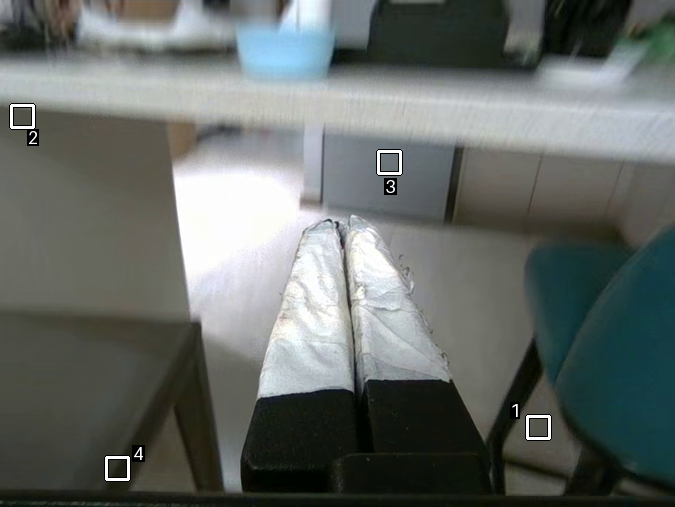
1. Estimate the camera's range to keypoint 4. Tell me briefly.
The camera is 376 mm from keypoint 4.
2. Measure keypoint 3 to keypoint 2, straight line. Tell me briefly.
That's roughly 1686 mm.
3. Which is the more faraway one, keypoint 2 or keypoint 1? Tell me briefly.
Keypoint 1 is further away.
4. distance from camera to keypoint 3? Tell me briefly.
It's about 2235 mm away.
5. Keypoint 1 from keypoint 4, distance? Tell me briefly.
About 1122 mm apart.
